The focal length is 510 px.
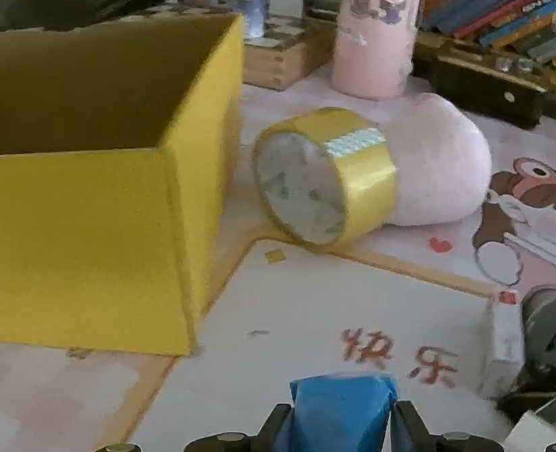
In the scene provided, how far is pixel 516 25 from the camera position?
0.606m

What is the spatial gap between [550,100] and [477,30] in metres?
0.149

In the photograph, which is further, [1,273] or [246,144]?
[246,144]

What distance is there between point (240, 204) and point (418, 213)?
0.128m

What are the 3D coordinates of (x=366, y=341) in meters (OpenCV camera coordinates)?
(0.049, 0.064, 0.272)

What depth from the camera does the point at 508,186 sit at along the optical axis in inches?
16.35

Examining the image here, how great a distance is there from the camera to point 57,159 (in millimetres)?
186

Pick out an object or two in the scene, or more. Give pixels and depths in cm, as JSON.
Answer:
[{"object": "open yellow box", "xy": [28, 225], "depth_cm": 20.6}, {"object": "pink plush", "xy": [441, 164], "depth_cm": 31.4}, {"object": "yellow tape roll", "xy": [323, 174], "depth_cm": 29.7}, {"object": "crumpled blue packet", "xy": [336, 442], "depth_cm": 13.0}, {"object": "pink cylinder container", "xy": [377, 22], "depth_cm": 49.0}]

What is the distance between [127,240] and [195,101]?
2.86 inches

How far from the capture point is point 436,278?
0.314m

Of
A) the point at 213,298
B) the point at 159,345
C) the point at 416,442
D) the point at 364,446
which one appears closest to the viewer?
the point at 416,442

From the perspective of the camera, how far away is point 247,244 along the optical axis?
0.335 meters

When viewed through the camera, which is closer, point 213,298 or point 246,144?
point 213,298

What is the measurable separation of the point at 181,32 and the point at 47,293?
223mm

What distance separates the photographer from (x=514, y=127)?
52.2 cm

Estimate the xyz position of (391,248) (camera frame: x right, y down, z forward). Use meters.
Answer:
(0.076, 0.015, 0.337)

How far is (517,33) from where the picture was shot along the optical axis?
2.011ft

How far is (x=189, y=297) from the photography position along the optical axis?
0.772 feet
